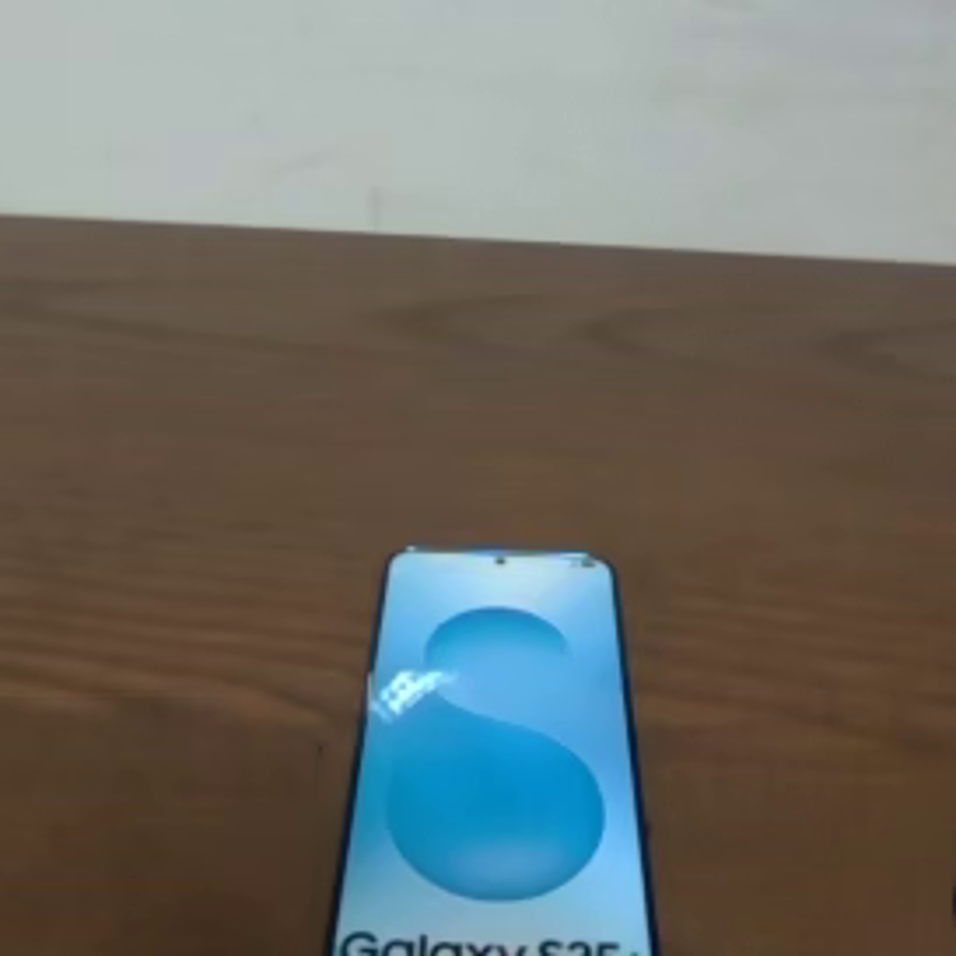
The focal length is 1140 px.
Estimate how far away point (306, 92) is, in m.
0.578
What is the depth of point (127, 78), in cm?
57.7
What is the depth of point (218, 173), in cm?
60.0
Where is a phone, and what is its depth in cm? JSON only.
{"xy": [492, 908], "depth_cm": 26.3}
